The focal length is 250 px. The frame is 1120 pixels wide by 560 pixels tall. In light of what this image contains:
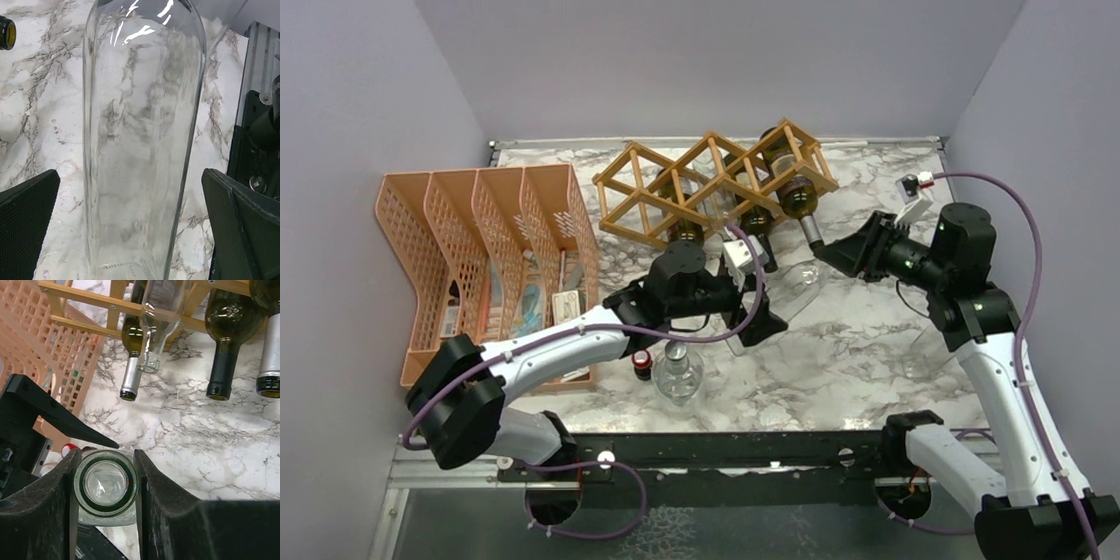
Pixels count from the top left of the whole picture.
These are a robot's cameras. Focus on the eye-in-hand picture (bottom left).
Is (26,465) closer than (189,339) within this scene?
Yes

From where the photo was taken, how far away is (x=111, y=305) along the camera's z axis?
37.3 cm

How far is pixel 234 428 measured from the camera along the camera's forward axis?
38.9 centimetres

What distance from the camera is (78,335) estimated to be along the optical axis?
1.840 feet

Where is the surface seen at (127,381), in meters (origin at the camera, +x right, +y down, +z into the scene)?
(-0.020, -0.062, 0.413)

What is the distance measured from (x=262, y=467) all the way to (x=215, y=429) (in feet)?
0.28

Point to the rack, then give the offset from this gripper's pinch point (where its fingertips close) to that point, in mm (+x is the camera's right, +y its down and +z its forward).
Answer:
(104,303), offset (-36, -192, 224)

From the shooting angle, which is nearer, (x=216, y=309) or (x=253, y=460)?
(x=216, y=309)

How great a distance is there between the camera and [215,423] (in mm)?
408

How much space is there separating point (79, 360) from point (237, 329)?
367 mm

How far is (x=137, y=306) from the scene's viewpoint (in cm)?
37.1

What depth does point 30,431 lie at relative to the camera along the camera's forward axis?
255mm

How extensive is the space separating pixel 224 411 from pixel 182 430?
0.08m

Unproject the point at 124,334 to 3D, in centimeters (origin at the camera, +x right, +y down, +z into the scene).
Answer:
(-2.6, -14.3, 42.2)

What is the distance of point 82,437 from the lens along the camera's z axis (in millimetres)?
272

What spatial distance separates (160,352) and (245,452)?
0.613 feet

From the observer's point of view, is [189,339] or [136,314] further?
[189,339]

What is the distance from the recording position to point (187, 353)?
47.0 centimetres
